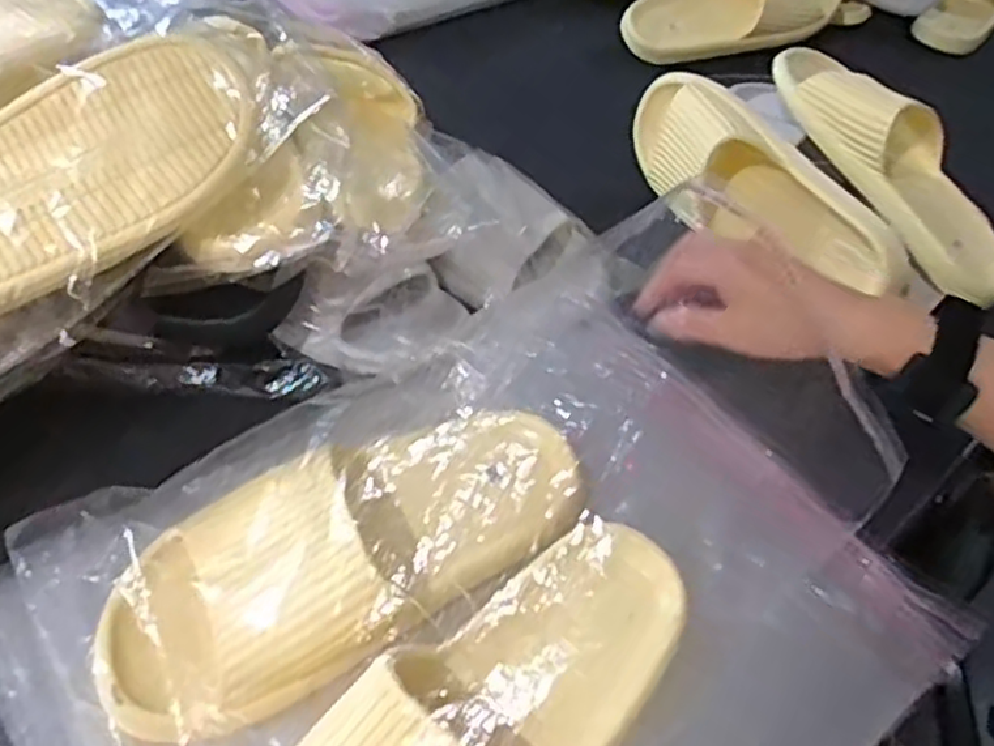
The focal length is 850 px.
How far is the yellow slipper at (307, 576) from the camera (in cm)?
41.5
